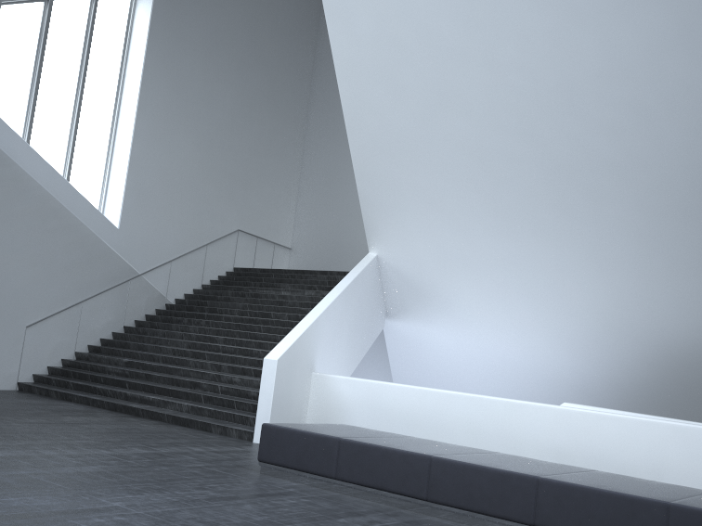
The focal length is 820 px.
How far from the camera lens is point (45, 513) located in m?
6.28

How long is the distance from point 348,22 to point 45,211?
24.9 ft

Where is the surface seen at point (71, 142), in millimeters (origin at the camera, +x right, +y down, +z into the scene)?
(-6132, -2645, 18188)

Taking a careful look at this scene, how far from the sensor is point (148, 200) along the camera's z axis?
1995 cm

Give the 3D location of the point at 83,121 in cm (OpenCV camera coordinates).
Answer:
(-600, -319, 1861)

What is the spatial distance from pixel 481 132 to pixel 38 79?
31.4 feet

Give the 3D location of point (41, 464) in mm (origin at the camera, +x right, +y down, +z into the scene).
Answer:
(-3128, 2037, 8387)

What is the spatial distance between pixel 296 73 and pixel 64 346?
1264 centimetres

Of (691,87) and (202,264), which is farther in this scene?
(202,264)

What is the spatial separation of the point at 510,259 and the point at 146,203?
30.6 feet

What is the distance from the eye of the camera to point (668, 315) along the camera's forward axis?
43.4ft

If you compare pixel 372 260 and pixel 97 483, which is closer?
pixel 97 483

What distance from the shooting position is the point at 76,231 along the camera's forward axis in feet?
58.3

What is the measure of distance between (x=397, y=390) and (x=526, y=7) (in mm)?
5994

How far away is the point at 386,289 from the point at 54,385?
7347 millimetres

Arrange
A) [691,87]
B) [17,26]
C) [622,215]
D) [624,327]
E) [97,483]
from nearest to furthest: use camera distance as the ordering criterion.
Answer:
[97,483] → [691,87] → [622,215] → [624,327] → [17,26]

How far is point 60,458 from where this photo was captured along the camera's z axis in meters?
8.86

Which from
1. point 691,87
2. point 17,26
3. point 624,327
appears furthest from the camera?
point 17,26

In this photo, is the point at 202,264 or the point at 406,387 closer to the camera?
the point at 406,387

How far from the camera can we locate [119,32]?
64.0 feet

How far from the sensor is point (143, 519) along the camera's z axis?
642 cm

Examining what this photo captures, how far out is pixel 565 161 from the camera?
12.4m

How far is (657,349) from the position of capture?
45.8 feet
